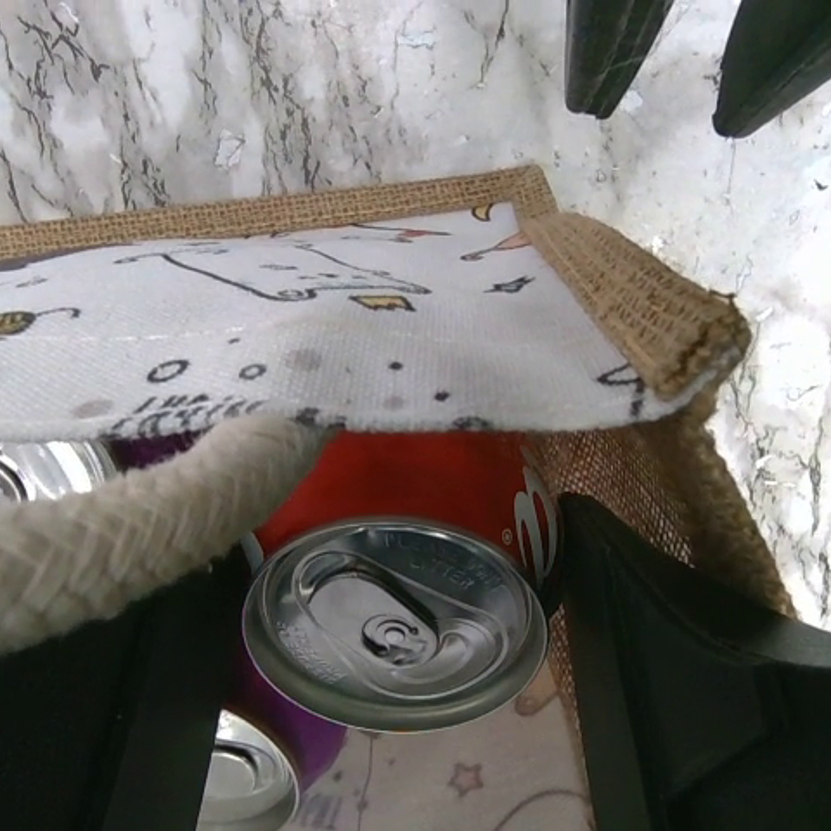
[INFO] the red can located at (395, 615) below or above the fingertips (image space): below
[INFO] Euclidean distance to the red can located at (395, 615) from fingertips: 4 cm
